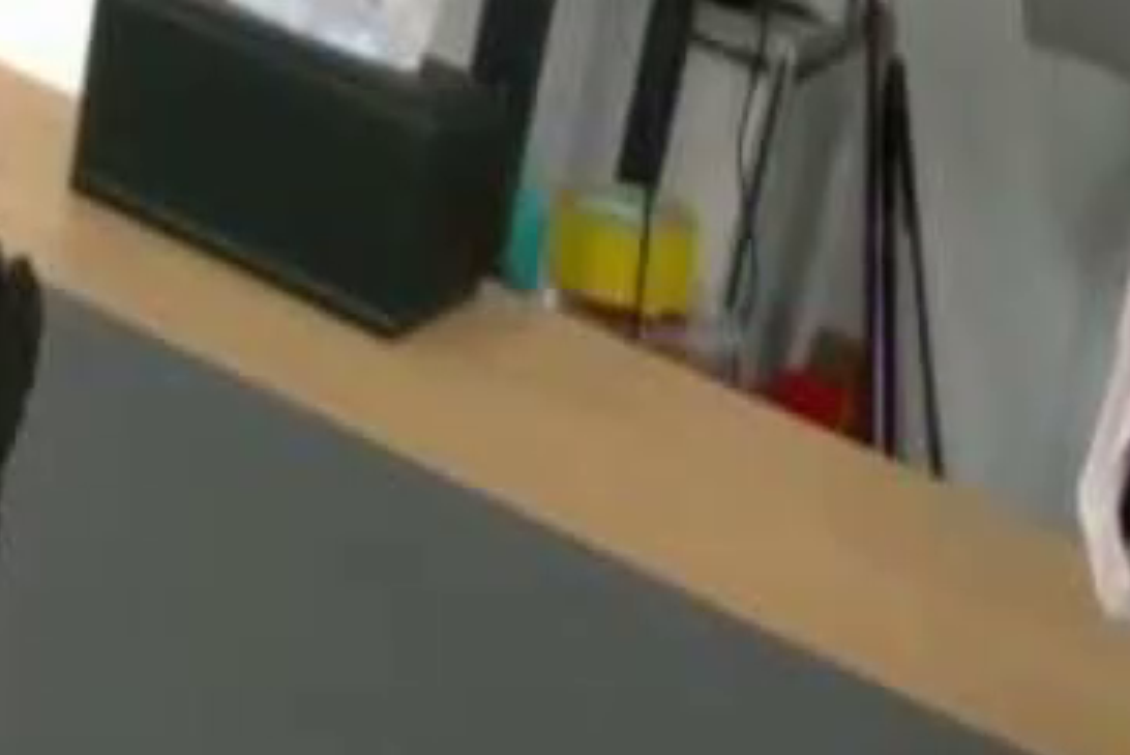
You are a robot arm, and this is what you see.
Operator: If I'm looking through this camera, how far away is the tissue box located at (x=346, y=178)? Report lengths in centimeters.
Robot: It's about 75.8 cm away.
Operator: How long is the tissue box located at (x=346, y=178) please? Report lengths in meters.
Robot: 0.230 m or so.
